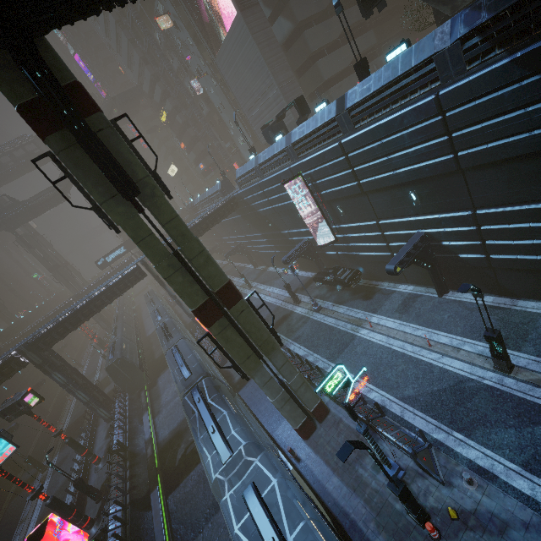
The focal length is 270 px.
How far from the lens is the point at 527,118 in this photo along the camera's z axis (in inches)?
398

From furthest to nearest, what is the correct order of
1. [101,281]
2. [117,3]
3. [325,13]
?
1. [101,281]
2. [325,13]
3. [117,3]

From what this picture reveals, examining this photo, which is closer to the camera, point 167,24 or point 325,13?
point 325,13

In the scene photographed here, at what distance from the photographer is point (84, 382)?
99.6 feet

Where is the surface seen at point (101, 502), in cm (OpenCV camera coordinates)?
(-1279, 1750, 2041)

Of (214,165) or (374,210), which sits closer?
(374,210)

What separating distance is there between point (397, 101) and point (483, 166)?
5.19 metres

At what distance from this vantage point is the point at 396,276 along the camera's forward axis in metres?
21.7

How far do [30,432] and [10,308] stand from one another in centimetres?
6027

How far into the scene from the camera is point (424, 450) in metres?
11.6

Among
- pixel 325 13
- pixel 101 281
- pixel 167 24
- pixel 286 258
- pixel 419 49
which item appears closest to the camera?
pixel 419 49

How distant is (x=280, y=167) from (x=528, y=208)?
1771 centimetres

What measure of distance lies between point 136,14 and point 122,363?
175 feet

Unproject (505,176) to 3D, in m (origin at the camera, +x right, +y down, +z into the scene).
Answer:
(10.42, -4.17, 11.97)

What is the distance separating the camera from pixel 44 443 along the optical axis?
34.7 meters

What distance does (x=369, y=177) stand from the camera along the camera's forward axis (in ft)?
56.5

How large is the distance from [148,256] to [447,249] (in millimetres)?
16540

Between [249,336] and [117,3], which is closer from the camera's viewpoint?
[117,3]

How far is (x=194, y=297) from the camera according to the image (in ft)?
38.4

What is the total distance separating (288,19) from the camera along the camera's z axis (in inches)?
1144

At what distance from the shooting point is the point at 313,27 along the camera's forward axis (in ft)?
95.7

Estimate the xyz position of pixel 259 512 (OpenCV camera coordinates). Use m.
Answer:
(-0.35, 8.12, 9.07)

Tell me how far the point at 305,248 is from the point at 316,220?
354 cm
